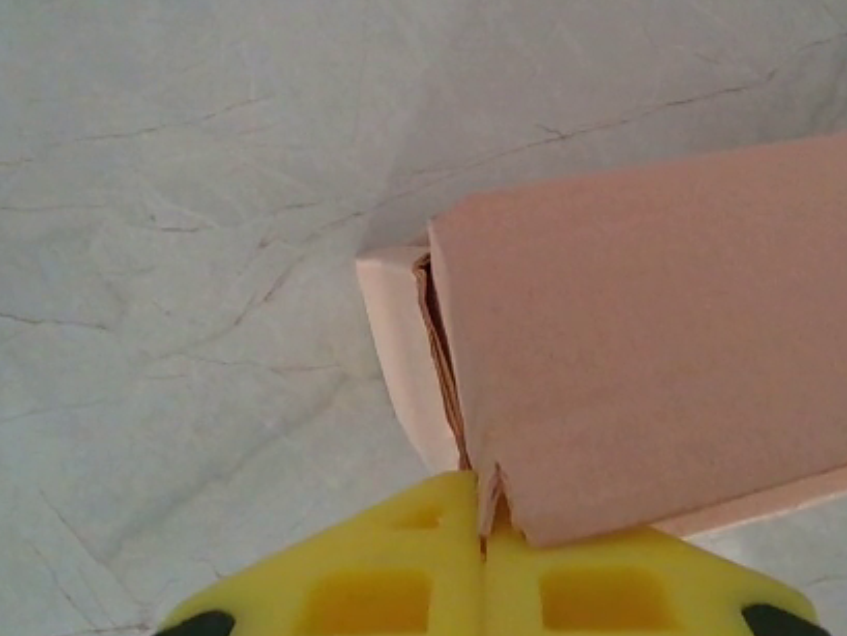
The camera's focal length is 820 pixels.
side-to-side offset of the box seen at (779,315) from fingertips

35 mm to the right.

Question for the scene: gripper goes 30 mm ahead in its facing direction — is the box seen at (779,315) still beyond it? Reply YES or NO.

NO.

